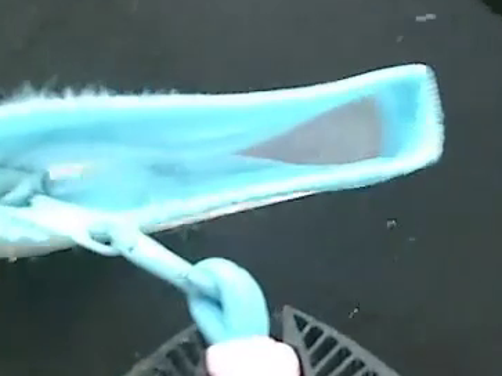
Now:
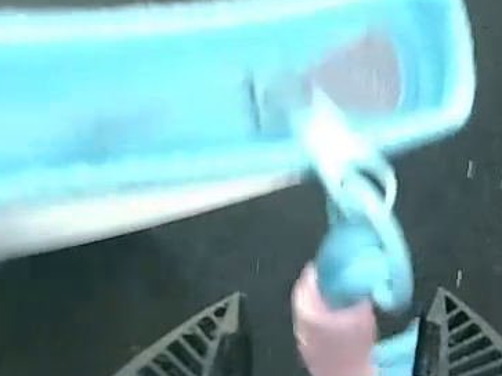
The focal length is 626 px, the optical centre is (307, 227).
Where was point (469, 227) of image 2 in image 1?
[358, 247]
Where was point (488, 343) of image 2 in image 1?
on the gripper
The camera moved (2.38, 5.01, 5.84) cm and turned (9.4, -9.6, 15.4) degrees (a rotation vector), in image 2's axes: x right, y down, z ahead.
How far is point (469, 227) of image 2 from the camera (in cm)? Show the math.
Same point in image 1: (358, 247)
Lens distortion: small
With the camera's turn undone = (358, 247) rotated by (-9.4, 9.6, -15.4) degrees = (485, 323)
Shift in y = 323 - 227 = 96 px
Pixels from centre = 323 - 227 = 96 px
Depth = (focal length × move down - pixels from centre × move ahead) / shift = (626 × 5.01 - 96 × 5.84) / 96 = (3136.26 - 560.64) / 96 = 2575.62 / 96 = 26.8 cm
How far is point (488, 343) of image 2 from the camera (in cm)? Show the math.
Same point in image 1: it moves with the camera, so can't triangulate
Depth by eye ≈ 11.7 cm
